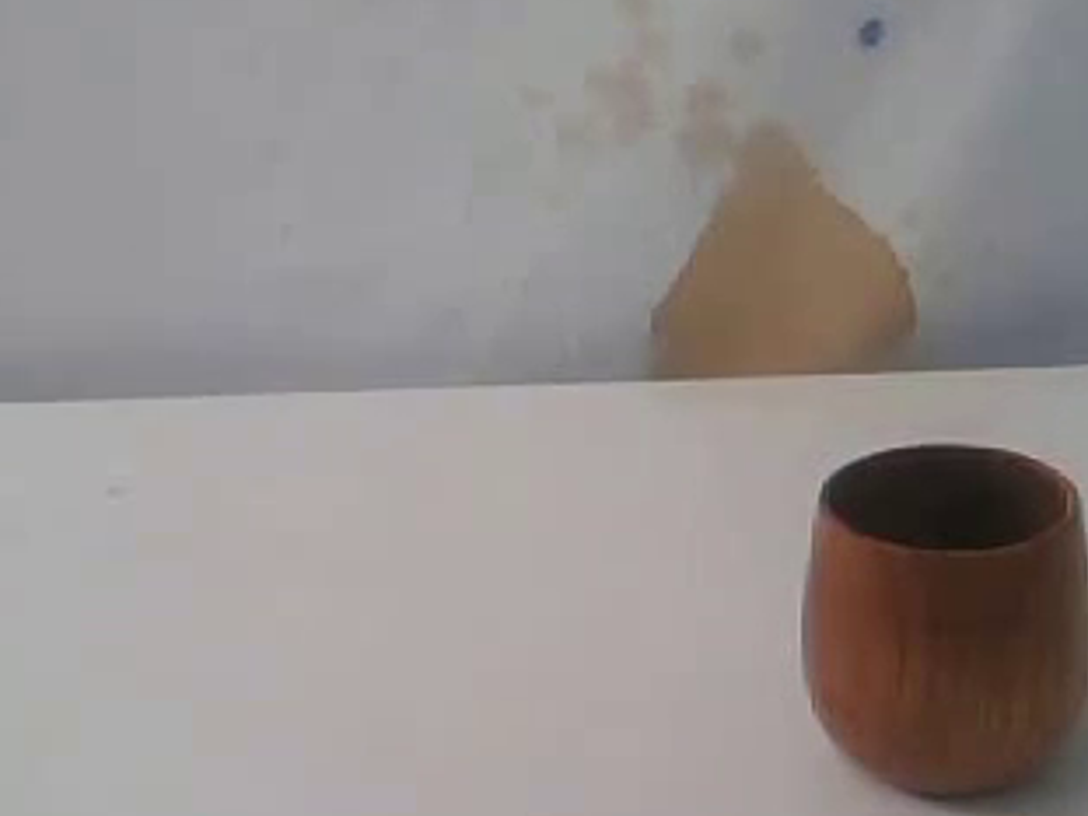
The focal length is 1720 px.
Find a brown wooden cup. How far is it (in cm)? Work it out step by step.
Location: (942, 614)
Endpoints: (946, 446), (946, 793)
Size in pixels = 793 − 446 = 347 px
True size ≈ 9.0 cm
Depth = focal length × true size / size in pixels = 1720 × 9.0 / 347 = 44.6 cm
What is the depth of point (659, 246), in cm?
69.3
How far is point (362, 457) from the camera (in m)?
0.66
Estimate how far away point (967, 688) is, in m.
0.42
